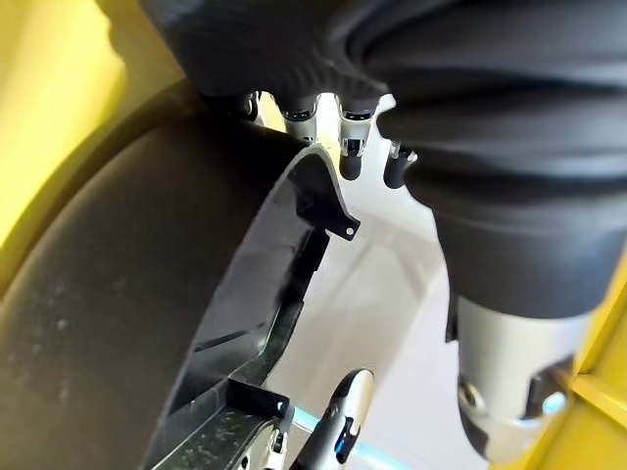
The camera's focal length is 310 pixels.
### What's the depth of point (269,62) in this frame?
Around 0.068 m

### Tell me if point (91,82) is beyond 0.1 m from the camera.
No

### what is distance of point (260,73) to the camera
Around 0.073 m

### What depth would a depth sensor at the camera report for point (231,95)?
Around 0.083 m

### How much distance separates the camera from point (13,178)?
Around 0.063 m

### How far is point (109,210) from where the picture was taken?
Around 0.064 m

